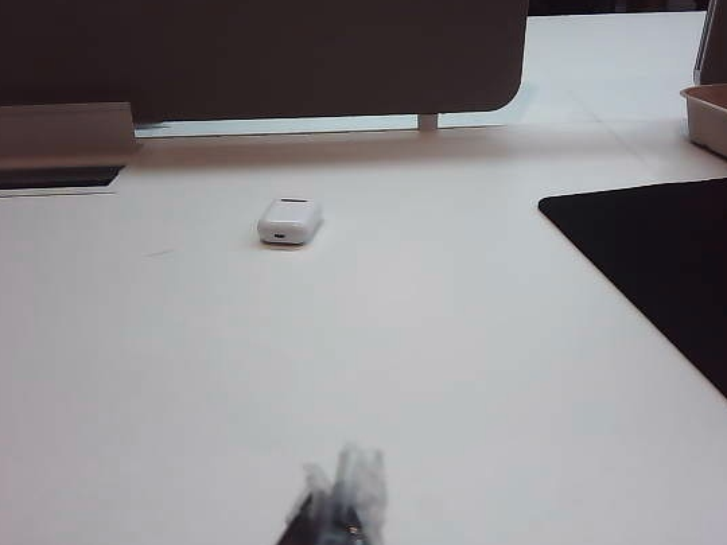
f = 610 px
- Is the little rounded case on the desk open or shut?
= It looks shut.
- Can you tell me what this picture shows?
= A small white case sits on a white desk in front of a dark divider panel, with a black mat and part of a pale container at the right and a blurry gripper tip at the bottom.
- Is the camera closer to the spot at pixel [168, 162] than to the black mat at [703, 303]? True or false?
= false
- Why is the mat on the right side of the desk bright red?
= The mat on the right isn't red; it's black.
